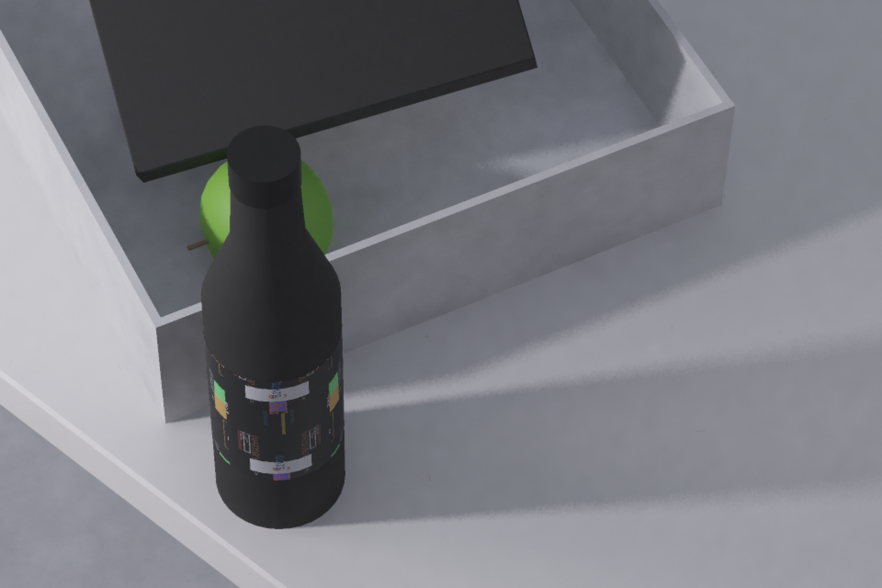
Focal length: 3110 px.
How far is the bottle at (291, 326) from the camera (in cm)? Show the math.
True size: about 5.9 cm
Endpoints: (203, 329), (341, 325)
Size in the image = sqrt((341 - 203)^2 + (329 - 325)^2) = 138 px
Distance from the camera = focal length * true size / size in the image = 3110 * 5.9 / 138 = 133.0 cm
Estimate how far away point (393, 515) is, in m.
1.425
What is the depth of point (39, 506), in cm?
239.1
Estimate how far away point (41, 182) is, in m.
1.524
